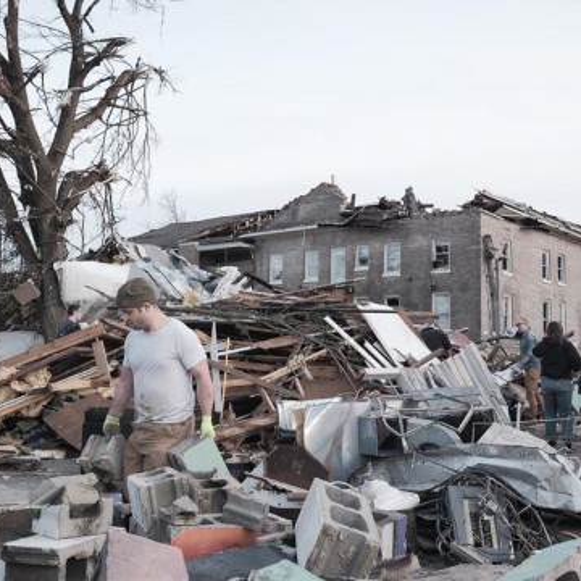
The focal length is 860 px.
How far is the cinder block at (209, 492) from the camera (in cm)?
509.8
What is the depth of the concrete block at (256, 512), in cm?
479.3
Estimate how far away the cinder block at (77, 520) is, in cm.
417.6
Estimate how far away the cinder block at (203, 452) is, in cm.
557.8
